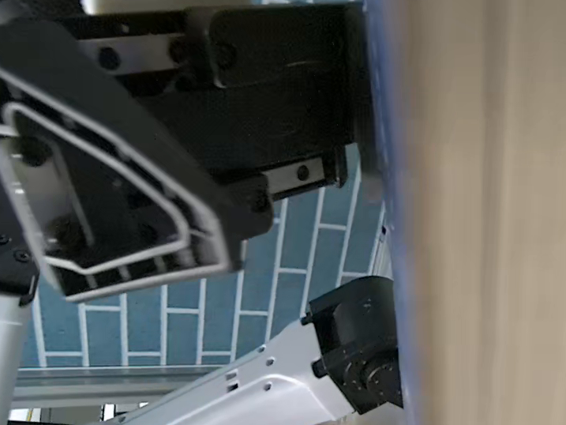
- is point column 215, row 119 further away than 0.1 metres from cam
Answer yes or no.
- Yes.
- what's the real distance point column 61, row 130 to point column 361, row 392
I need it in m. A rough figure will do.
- 0.27 metres.
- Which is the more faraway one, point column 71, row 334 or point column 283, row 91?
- Point column 71, row 334.
